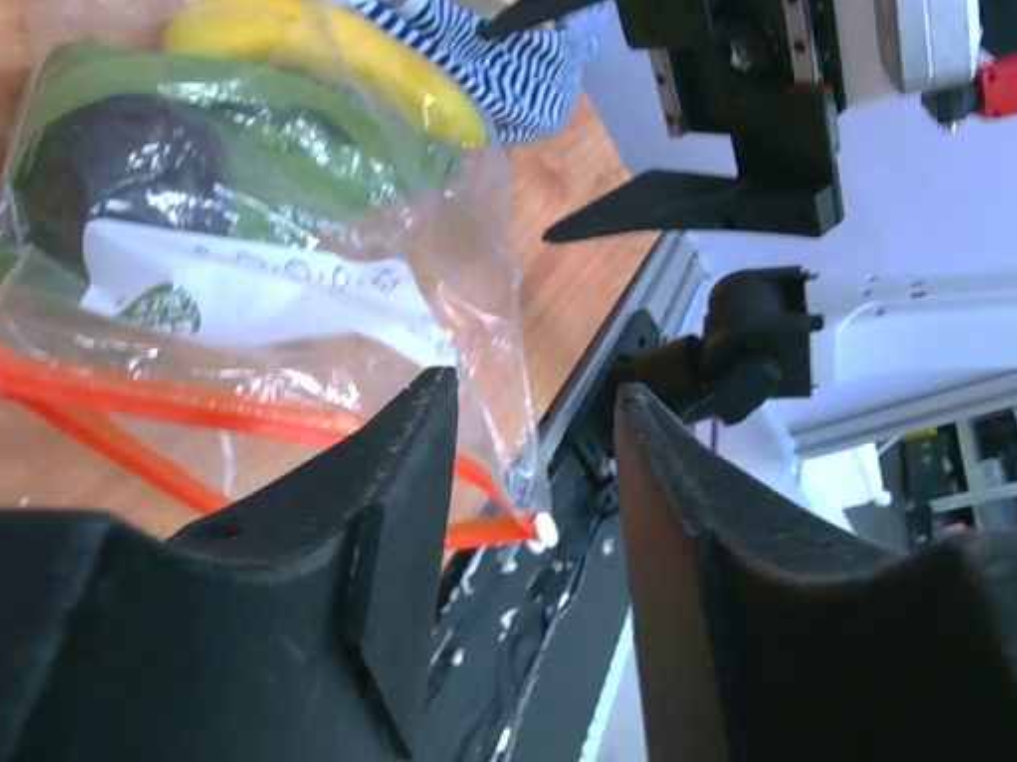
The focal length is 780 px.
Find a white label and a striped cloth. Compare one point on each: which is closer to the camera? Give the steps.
White label: at (211, 289), depth: about 23.0 cm
Striped cloth: at (520, 76), depth: about 56.2 cm
Compare the depths: 23.0 < 56.2
Closer: white label
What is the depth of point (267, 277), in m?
0.245
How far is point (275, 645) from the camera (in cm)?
5.5
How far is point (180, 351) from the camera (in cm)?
21.7
